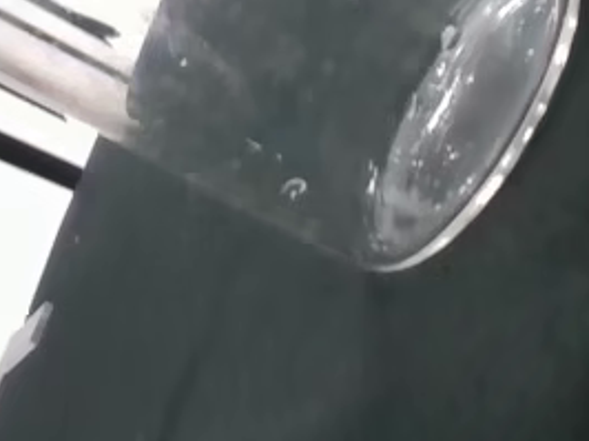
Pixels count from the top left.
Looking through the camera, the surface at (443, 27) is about 20cm away.
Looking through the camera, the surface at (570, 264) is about 17cm away.
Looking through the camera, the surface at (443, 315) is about 19cm away.
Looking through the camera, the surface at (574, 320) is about 16cm away.
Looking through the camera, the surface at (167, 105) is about 20cm away.
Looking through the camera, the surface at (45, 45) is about 19cm away.
